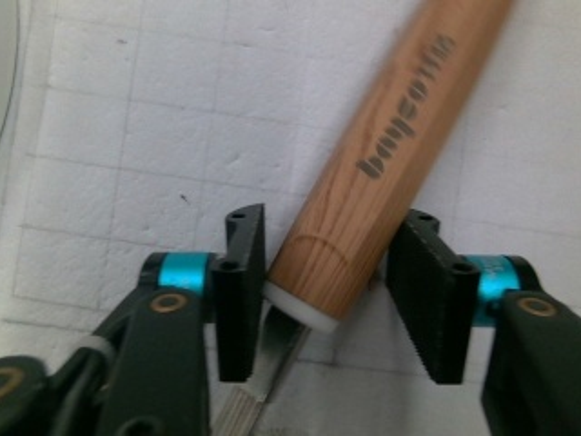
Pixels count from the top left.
- Say the depth of the grey metal shank at pixel x=269, y=364. [cm] No need to be exact. Leave out the unit.
= 9
- Ranking point x=311, y=284 and point x=193, y=318 by distance from the camera, which comes out farther?
= point x=311, y=284
- What distance separates the handle at pixel x=378, y=173 from the camera? [cm] No need to be exact. Leave out the unit.
= 9
